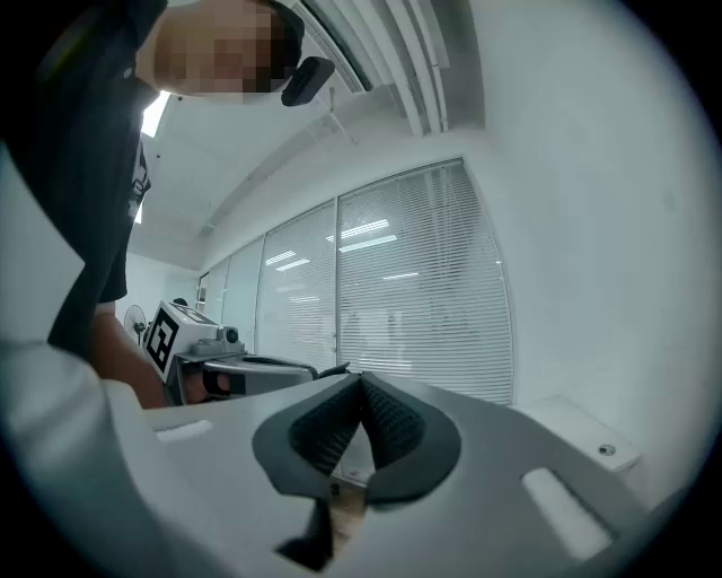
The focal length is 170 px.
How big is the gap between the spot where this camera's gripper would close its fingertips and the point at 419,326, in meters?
0.954

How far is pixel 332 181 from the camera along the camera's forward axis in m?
1.633

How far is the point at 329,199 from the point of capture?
1.571 metres

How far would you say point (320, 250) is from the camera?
1.486 metres

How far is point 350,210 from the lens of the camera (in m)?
1.427

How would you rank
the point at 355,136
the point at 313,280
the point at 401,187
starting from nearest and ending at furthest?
1. the point at 401,187
2. the point at 313,280
3. the point at 355,136

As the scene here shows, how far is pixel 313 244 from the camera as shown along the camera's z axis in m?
1.553

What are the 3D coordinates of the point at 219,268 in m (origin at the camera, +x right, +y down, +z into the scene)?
(-2.819, -0.382, 2.807)

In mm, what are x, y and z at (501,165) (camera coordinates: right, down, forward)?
(1015, -883, 862)

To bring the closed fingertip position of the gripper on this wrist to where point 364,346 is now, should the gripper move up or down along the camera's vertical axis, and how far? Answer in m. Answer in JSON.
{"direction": "down", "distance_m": 0.341}

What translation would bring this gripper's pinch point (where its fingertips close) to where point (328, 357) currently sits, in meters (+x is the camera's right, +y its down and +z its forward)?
(-0.235, 0.473, 1.107)

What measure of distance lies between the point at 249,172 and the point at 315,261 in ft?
7.986

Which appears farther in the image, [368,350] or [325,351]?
[325,351]

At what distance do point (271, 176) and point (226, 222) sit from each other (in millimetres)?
1739

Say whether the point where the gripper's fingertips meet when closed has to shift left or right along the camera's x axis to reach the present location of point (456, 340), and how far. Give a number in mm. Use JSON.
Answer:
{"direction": "right", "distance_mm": 540}

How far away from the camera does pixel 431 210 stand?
3.547 feet

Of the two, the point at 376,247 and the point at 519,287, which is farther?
the point at 376,247

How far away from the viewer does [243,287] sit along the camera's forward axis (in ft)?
6.906

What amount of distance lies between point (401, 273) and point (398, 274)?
0.017 metres

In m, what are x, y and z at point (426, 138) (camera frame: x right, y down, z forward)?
(0.600, -1.360, 1.202)

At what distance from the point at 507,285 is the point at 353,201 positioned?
1.331 m

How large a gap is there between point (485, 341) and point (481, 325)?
9.0 cm

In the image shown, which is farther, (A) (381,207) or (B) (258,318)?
(B) (258,318)

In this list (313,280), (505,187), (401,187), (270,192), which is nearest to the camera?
(505,187)

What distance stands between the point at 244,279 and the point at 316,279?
144.4cm

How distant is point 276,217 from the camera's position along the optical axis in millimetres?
1999

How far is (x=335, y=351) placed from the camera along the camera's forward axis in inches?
46.85
